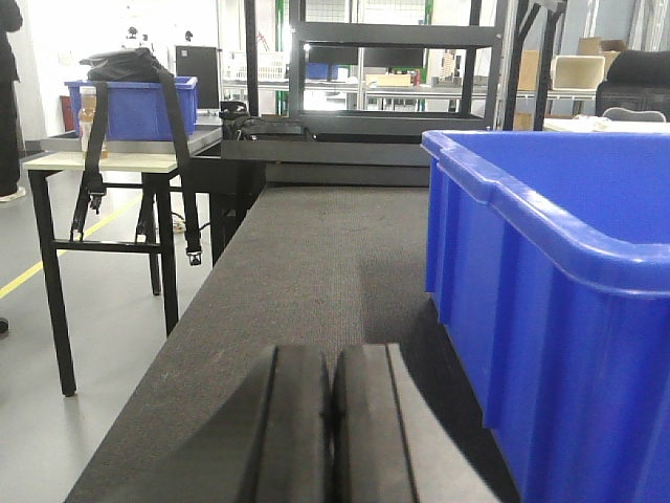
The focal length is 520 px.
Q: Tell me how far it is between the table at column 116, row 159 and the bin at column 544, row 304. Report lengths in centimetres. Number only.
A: 134.5
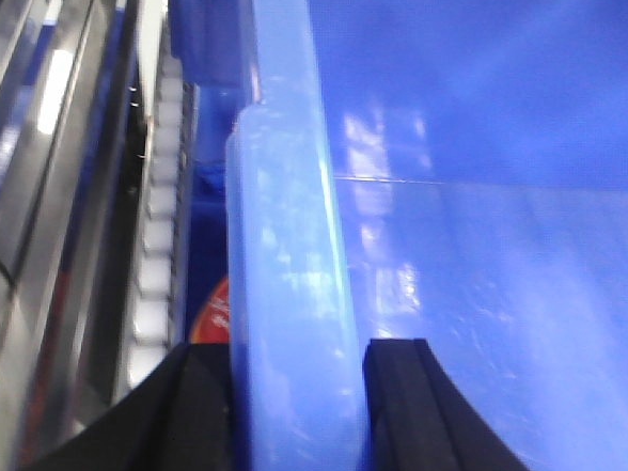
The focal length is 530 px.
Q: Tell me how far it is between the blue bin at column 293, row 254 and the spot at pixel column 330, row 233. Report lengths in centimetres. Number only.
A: 0.9
